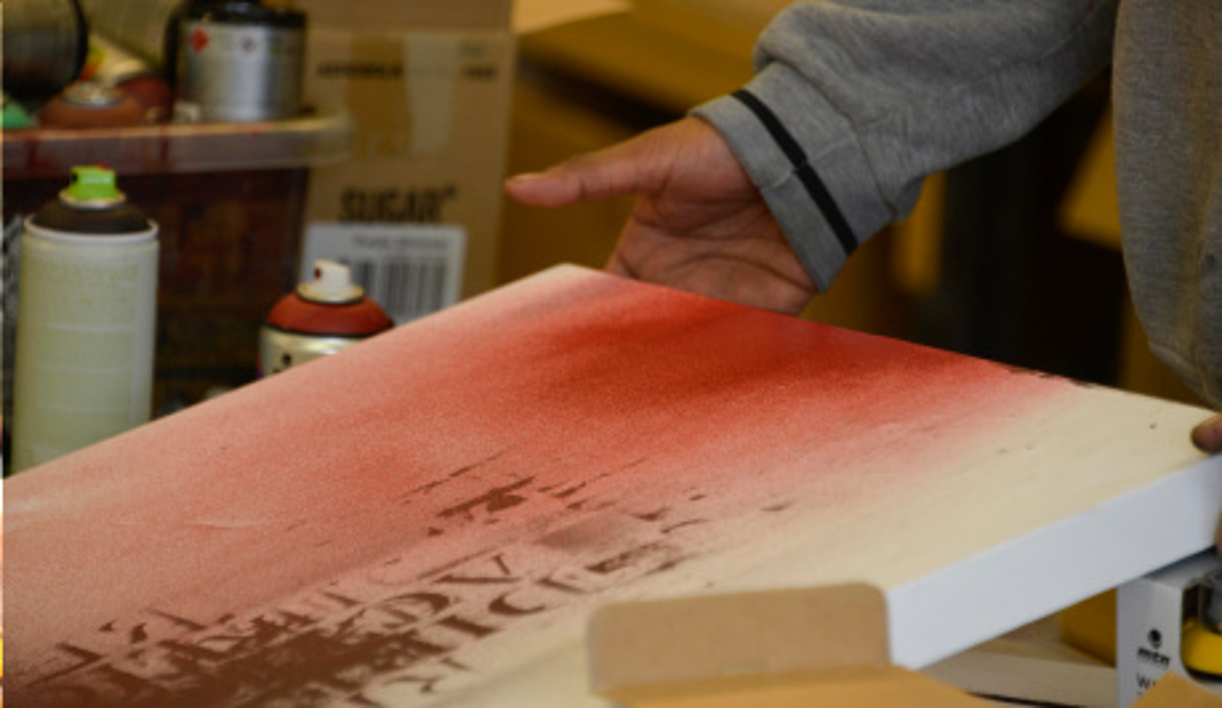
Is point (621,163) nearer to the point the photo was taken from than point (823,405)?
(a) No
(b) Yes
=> (a)
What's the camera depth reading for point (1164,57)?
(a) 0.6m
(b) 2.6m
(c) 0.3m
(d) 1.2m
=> (d)
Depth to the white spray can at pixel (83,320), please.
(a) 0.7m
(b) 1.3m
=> (b)
